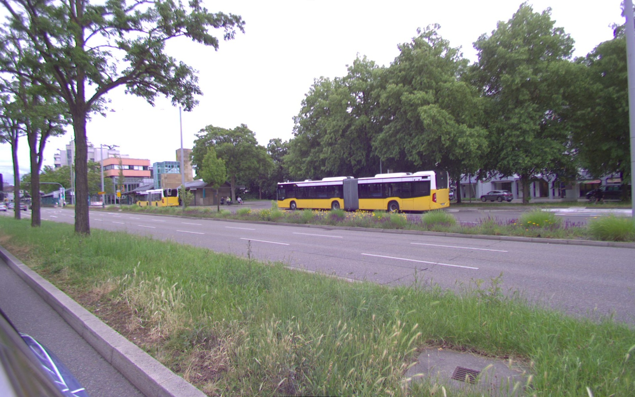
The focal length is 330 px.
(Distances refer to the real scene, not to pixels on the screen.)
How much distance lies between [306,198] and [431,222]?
2112 cm

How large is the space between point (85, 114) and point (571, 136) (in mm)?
32885

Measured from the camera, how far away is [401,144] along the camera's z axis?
1083 inches

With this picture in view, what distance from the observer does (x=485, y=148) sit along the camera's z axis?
80.9 ft

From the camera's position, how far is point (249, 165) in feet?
163

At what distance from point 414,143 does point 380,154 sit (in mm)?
3196

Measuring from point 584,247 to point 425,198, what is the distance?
45.3ft

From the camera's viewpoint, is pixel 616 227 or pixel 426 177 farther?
pixel 426 177

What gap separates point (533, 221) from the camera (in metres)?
12.4

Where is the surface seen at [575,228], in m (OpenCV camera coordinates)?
(9.61, 1.09, 12.07)

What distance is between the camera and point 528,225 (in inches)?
495

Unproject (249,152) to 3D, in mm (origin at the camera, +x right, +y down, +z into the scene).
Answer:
(-9947, -6893, 52219)

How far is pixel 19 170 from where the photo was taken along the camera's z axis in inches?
932

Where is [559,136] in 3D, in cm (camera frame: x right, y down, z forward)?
(1912, -458, 2561)

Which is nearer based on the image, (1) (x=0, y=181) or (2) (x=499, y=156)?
(1) (x=0, y=181)

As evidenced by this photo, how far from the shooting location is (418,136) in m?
26.6

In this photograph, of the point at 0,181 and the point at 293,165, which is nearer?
the point at 0,181

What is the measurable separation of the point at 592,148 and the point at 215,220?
3052cm

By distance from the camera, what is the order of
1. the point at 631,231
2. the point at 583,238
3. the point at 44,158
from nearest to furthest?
1. the point at 631,231
2. the point at 583,238
3. the point at 44,158

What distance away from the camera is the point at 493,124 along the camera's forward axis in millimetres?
26357

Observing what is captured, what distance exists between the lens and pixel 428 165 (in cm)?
2826

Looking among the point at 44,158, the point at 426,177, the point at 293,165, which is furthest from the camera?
the point at 293,165

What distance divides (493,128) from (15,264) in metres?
29.0
